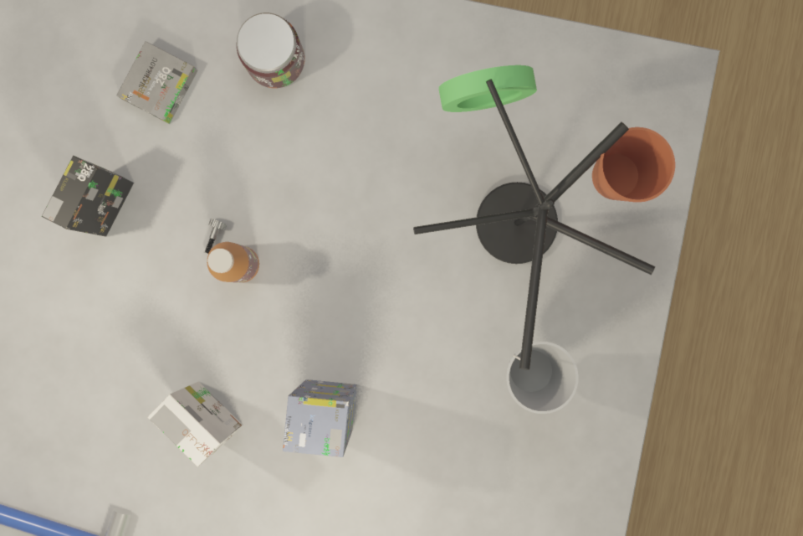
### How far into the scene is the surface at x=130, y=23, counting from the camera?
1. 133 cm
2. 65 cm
1

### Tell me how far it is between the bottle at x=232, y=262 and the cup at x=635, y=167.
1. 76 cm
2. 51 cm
2

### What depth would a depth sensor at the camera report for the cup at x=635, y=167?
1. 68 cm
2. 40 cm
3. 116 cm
3

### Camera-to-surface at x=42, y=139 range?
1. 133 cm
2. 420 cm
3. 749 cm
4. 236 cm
1

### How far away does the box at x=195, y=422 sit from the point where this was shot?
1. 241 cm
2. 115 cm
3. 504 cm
2

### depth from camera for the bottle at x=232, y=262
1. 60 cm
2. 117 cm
2

